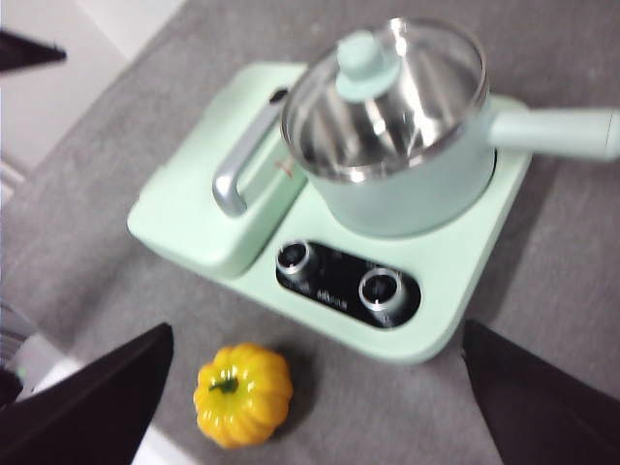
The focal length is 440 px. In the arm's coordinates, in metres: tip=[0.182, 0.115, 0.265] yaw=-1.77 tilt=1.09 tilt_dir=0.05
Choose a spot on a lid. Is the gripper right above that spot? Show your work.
Lid: at (382, 102)
Spot straight below the gripper: below the picture
Offset right in the picture ≈ 0.009 m
Offset up in the picture ≈ 0.213 m
Picture right, in the arm's axes = (cos(yaw), sin(yaw)) = (cos(-1.77), sin(-1.77)) = (-0.198, -0.980)
Picture up, in the arm's axes = (-sin(yaw), cos(yaw)) = (0.980, -0.198)
Move = offset right · picture right + offset up · picture up = 0.009 · (-0.198, -0.980) + 0.213 · (0.980, -0.198) = (0.207, -0.051) m
Goal = tip + move = (0.182, 0.115) + (0.207, -0.051) = (0.389, 0.064) m
Distance to move = √(0.207² + (-0.051)²) = 0.213 m
Lined up (within 0.02 m)? 0.213 ≥ 0.02, so no
